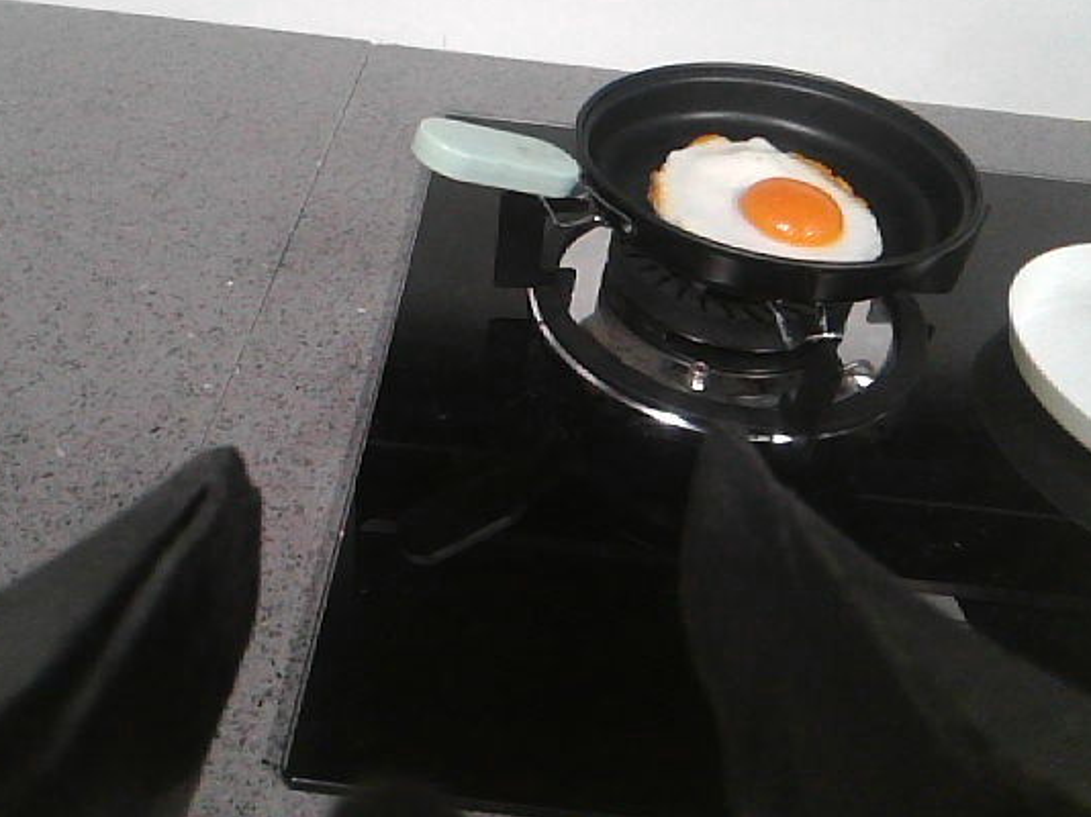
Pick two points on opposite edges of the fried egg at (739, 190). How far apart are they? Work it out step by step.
True size ~ 9.1 cm
Endpoints: (655, 172), (874, 220)
Size in the image = sqrt((874 - 655)**2 + (220 - 172)**2) = 224 px
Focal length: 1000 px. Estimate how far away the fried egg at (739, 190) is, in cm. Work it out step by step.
Depth = focal length * true size / size in the image = 1000 * 9.1 / 224 = 40.6 cm
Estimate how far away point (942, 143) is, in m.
0.432
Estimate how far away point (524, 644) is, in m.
0.320
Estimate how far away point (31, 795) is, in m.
0.070
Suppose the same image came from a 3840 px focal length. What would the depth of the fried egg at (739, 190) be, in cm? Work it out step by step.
Depth = focal length * true size / size in the image = 3840 * 9.1 / 224 = 156.0 cm
